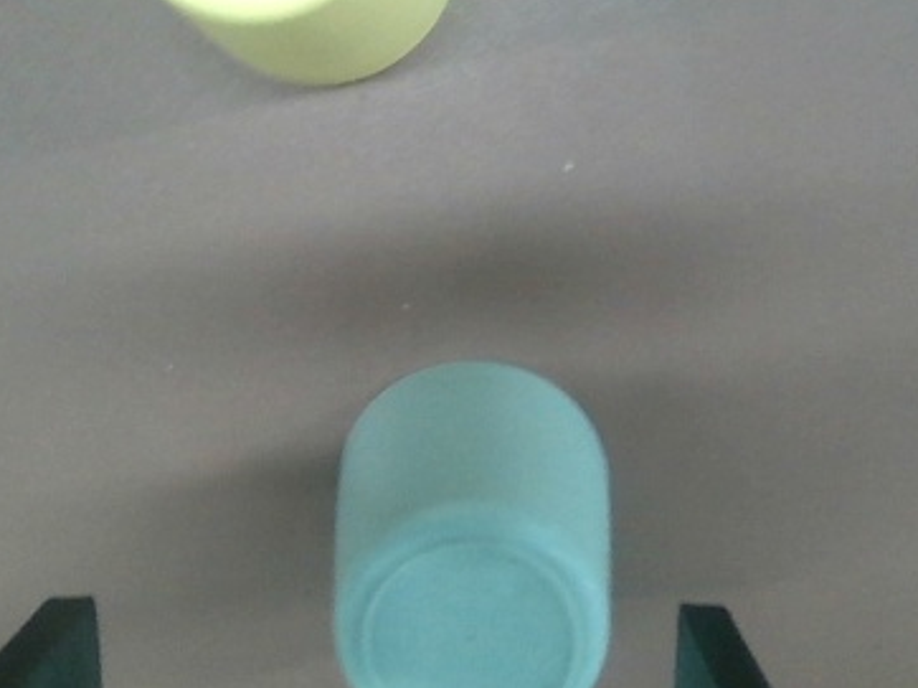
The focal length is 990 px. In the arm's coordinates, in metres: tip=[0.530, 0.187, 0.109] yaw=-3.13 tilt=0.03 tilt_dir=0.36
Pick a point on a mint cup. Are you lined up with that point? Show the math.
Mint cup: at (470, 585)
Going straight down, the gripper lands at: (411, 550)
Gap right in the picture ~ 0.012 m
Gap up in the picture ~ -0.007 m
Picture right, in the arm's axes = (cos(yaw), sin(yaw)) = (cos(-3.13), sin(-3.13)) = (-1.000, -0.012)
Picture up, in the arm's axes = (-sin(yaw), cos(yaw)) = (0.012, -1.000)
Move = gap right * picture right + gap up * picture up = 0.012 * (-1.000, -0.012) + (-0.007) * (0.012, -1.000) = (-0.012, 0.007) m
New position = tip + move = (0.530, 0.187) + (-0.012, 0.007) = (0.518, 0.194) m
Length of the move = sqrt((-0.012)**2 + 0.007**2) = 0.014 m
Lined up (within 0.02 m)? 0.014 < 0.02, so yes
